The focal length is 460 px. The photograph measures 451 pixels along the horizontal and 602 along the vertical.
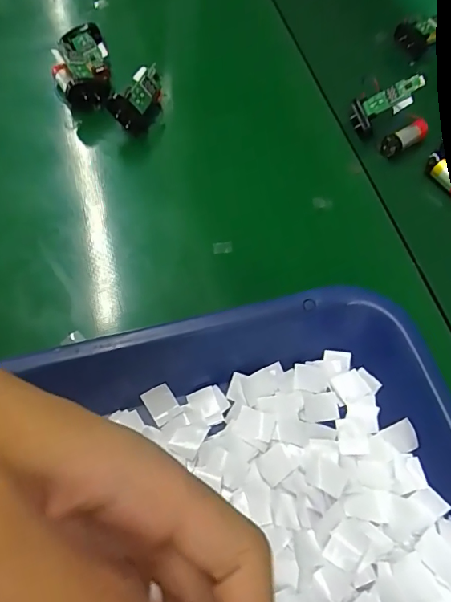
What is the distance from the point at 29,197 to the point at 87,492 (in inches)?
10.11

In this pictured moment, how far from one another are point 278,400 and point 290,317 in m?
0.045

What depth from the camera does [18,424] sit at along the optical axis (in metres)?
0.118

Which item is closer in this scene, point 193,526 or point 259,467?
point 193,526

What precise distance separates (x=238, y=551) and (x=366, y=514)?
119mm

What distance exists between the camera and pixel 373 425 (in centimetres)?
24.5

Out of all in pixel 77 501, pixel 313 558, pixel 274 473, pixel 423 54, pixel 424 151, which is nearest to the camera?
pixel 77 501

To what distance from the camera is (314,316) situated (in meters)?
0.251

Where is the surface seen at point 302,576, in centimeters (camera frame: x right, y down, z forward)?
(3.4, 12.1, 20.3)

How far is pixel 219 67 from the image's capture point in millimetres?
794

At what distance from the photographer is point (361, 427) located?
0.806ft

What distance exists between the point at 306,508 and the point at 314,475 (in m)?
0.017

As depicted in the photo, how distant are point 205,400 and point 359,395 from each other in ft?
0.279

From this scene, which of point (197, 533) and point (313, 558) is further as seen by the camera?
point (313, 558)

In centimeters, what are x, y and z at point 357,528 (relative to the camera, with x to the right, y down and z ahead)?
(6.2, 10.7, 21.8)

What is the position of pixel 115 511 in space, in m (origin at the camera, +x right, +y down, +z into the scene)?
(-0.028, 0.054, 0.119)

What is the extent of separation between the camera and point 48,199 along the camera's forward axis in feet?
1.033

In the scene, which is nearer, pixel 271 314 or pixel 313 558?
pixel 313 558

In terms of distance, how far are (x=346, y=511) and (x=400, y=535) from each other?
2.6 cm

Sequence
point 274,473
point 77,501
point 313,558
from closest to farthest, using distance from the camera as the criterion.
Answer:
point 77,501 → point 313,558 → point 274,473

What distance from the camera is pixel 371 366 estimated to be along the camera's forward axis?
258 millimetres

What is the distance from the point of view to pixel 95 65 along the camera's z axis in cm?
35.3

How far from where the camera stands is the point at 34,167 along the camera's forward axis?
0.333 meters
